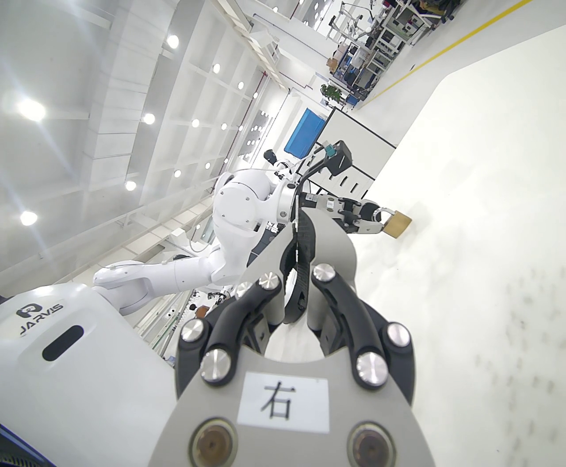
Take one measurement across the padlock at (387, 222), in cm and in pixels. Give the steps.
Actual size ≈ 4.1 cm
Edges: (383, 230), (396, 211)
Apparent size = √((396 − 383)² + (230 − 211)²) = 23 px
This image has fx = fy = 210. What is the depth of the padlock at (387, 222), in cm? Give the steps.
Depth = focal length × actual size ÷ apparent size = 210 × 4.1 ÷ 23 = 37.4 cm
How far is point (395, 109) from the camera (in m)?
3.218
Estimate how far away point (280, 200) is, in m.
0.359
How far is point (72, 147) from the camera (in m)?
2.736
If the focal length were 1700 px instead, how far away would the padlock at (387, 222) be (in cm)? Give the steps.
Depth = focal length × actual size ÷ apparent size = 1700 × 4.1 ÷ 23 = 303.0 cm
